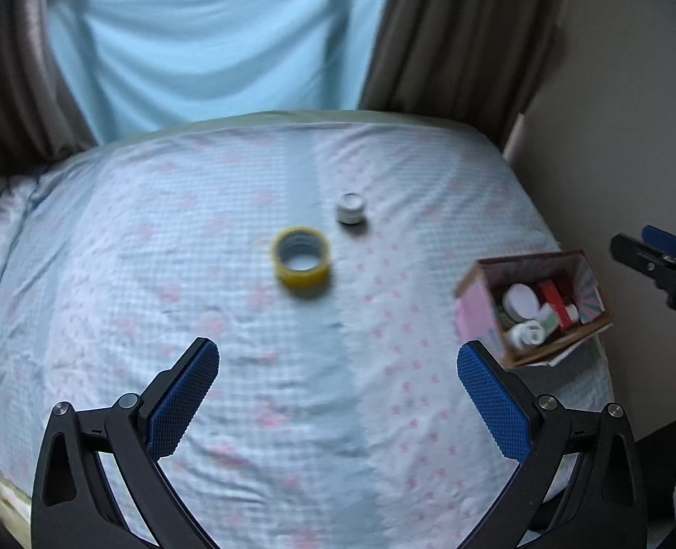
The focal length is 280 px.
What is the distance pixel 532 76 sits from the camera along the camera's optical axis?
576 millimetres

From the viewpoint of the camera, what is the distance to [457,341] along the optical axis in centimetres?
42.6

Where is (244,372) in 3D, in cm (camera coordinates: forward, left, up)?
(38.1, 13.5, -14.3)

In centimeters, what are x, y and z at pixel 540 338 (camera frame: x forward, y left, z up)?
(32.2, -28.7, -9.4)

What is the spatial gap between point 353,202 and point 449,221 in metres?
0.213

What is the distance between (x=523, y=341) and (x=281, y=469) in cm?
37.5

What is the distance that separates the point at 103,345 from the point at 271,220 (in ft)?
1.321

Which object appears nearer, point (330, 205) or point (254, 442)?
point (254, 442)

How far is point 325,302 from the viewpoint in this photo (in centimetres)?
45.2

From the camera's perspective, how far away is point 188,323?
0.411 metres

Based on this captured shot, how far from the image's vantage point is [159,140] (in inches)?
24.15

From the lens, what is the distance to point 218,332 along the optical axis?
409mm

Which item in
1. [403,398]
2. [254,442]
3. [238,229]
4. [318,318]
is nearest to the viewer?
[254,442]

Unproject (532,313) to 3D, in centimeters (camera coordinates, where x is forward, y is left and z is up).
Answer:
(39.7, -33.0, -6.9)

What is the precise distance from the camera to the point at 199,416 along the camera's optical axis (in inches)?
13.15

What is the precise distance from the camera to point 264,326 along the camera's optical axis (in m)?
0.422

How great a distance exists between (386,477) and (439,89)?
3.258 feet

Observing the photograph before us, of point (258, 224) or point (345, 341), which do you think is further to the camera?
point (258, 224)

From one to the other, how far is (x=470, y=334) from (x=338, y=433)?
0.834 ft

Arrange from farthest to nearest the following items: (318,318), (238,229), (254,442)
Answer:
1. (238,229)
2. (318,318)
3. (254,442)

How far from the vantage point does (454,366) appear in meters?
0.402

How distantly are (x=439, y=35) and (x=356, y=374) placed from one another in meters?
0.868
